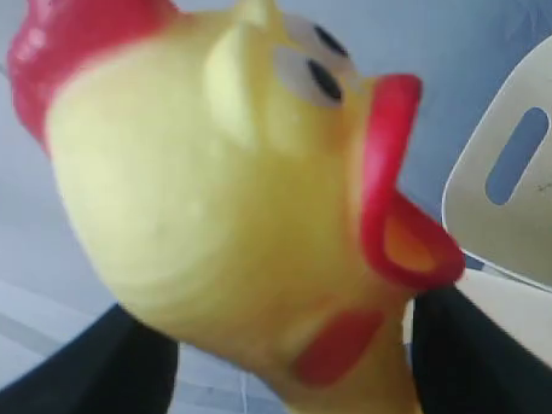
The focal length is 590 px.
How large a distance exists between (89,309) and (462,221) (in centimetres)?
32.4

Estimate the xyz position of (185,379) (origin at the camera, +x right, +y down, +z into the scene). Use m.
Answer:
(-0.087, 0.165, 0.594)

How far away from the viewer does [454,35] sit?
0.640 meters

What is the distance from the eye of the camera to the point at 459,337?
93 millimetres

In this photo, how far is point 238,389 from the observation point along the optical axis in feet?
2.048

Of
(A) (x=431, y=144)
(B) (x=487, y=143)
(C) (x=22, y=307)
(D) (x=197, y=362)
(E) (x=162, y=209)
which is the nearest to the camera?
(E) (x=162, y=209)

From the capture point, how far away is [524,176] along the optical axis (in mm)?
430

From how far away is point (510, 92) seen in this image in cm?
42.3

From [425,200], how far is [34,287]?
1.341 feet

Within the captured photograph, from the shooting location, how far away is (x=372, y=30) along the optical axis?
59.5cm

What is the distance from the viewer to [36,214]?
19.43 inches

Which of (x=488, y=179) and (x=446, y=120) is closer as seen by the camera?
(x=488, y=179)

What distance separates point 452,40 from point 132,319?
24.35 inches

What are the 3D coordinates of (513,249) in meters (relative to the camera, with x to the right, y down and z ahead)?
(0.168, 0.029, 0.421)

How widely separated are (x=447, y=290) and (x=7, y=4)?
0.459 meters

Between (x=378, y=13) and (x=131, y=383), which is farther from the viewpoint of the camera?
(x=378, y=13)

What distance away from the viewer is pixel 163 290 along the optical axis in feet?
0.265

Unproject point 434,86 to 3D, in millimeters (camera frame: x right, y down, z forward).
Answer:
(174, -133, 642)

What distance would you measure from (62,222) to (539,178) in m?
0.379

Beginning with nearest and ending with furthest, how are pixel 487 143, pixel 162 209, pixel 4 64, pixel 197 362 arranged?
pixel 162 209, pixel 487 143, pixel 4 64, pixel 197 362

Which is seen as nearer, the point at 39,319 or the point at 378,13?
the point at 39,319

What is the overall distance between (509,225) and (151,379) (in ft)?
1.221

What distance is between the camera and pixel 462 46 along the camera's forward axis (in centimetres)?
64.7
